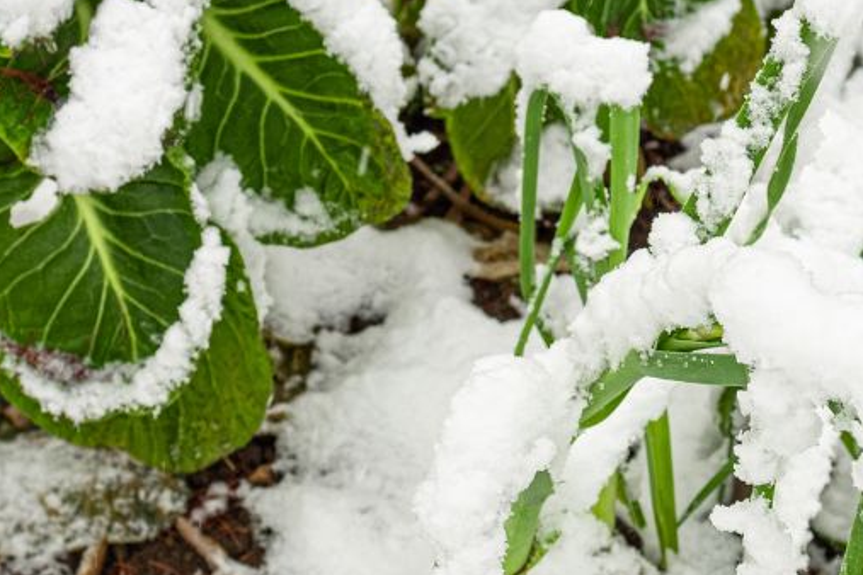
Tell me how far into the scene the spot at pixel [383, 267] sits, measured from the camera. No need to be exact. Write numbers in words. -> one hundred thirty-three centimetres
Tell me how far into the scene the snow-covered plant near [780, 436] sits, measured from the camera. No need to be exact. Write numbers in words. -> sixty-nine centimetres
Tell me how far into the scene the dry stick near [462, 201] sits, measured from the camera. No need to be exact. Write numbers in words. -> one hundred forty-one centimetres
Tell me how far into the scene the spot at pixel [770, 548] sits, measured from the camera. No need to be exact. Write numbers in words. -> seventy-one centimetres
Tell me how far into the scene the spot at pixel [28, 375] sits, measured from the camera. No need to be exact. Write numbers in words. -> ninety-nine centimetres
